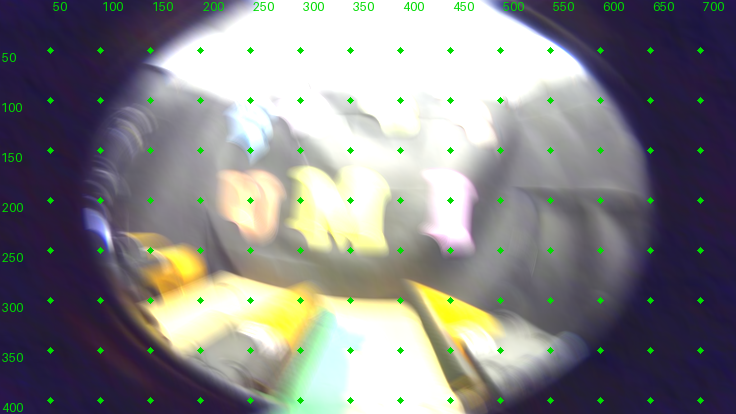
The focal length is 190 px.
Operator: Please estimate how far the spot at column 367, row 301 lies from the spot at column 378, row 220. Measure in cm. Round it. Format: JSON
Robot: {"result_cm": 43}
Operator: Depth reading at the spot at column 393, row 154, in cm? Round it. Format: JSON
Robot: {"result_cm": 78}
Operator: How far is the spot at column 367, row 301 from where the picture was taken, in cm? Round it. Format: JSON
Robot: {"result_cm": 76}
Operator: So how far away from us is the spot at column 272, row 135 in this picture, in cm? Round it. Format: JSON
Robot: {"result_cm": 83}
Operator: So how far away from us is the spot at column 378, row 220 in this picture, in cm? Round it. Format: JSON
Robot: {"result_cm": 75}
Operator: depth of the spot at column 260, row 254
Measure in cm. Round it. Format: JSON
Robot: {"result_cm": 78}
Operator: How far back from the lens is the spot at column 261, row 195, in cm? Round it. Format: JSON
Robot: {"result_cm": 80}
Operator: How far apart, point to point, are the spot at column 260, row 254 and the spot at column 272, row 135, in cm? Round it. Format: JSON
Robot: {"result_cm": 71}
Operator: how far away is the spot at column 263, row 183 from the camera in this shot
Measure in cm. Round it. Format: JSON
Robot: {"result_cm": 80}
